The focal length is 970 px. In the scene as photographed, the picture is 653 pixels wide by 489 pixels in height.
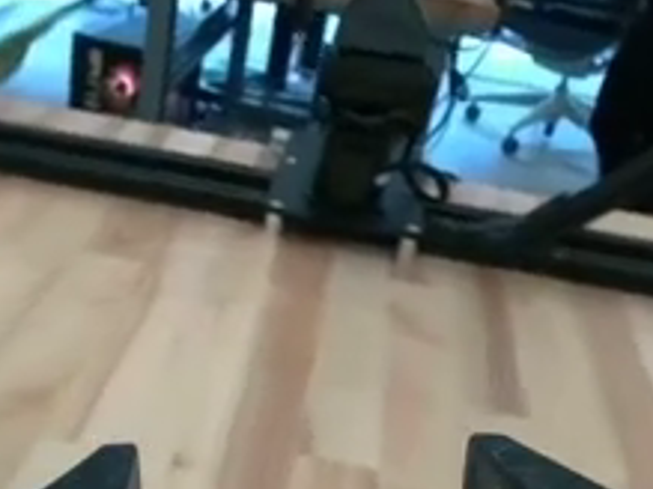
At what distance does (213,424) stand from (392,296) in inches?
8.60

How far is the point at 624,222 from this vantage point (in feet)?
2.95

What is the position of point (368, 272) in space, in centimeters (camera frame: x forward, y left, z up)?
(72.8, -2.9, -2.2)

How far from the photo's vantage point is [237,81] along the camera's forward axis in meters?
3.29

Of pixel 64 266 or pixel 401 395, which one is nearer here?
pixel 401 395

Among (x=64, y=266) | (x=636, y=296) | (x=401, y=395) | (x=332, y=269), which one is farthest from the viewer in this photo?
(x=636, y=296)

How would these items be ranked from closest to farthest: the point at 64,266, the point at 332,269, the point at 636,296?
the point at 64,266 → the point at 332,269 → the point at 636,296

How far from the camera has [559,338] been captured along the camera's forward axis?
2.254 ft

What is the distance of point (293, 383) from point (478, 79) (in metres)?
3.33

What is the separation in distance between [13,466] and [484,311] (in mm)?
371

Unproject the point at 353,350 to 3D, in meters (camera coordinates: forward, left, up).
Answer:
(0.620, -0.015, -0.068)

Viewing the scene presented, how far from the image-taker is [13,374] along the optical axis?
522 mm

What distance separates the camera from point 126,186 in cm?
78.1

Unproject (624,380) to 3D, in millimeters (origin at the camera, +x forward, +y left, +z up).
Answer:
(651, -191, -90)

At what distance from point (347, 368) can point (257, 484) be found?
138mm

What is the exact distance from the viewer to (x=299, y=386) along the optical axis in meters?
0.57

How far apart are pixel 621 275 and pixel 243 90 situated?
8.733 ft

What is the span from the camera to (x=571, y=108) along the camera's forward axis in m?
3.71

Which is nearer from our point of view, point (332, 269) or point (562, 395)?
point (562, 395)

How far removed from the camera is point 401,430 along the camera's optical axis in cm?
54.8

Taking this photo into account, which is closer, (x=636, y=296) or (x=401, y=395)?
(x=401, y=395)

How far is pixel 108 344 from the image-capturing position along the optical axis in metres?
0.57

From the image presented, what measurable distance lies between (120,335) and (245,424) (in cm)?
10.9
